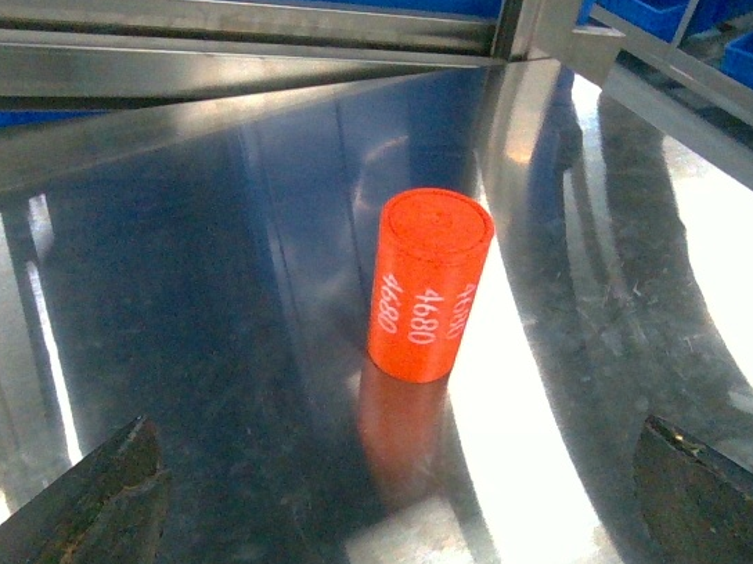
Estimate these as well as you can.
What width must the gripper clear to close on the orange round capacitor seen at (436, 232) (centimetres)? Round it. 5 centimetres
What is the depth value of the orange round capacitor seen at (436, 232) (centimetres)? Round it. 24 centimetres
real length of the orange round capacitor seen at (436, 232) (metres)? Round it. 0.09 metres
